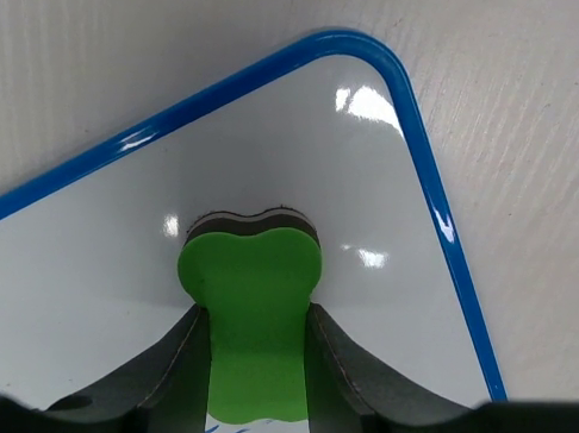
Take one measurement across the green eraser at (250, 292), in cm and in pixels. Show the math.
True size ≈ 6.7 cm
Edges: (246, 216), (258, 418)
Size in the image = √((258 − 246)² + (418 − 216)²) = 202 px
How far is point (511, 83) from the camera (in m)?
0.127
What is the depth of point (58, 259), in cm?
15.0
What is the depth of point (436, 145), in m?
0.134
